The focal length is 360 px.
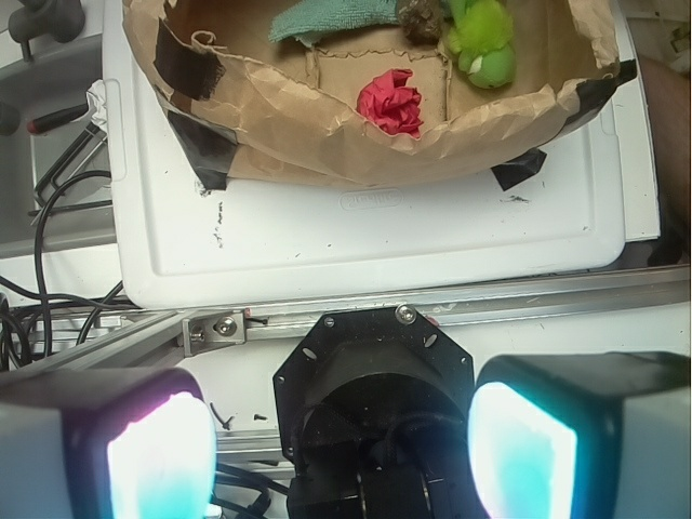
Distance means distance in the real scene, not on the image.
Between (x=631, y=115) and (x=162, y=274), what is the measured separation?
41.9 cm

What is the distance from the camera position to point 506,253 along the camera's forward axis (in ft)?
0.929

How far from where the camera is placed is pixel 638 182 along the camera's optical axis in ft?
0.939

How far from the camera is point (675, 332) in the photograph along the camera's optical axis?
297mm

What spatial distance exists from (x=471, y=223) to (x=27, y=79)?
413mm

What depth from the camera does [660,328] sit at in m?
0.296

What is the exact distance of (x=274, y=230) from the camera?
28.0 centimetres

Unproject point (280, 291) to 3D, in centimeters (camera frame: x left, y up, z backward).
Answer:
(3.8, -2.1, -27.7)

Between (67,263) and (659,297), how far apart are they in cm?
52.2

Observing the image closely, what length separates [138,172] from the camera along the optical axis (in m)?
0.276

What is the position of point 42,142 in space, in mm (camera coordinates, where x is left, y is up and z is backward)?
(255, 108, -297)

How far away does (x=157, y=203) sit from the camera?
276 mm

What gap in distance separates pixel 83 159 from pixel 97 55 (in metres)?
0.094

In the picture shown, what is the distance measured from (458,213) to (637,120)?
188mm

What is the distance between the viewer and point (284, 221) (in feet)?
0.919

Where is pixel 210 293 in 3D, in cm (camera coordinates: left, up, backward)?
(9.2, -2.3, -27.5)

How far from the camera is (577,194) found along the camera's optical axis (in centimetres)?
29.0

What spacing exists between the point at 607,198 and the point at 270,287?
0.290 metres
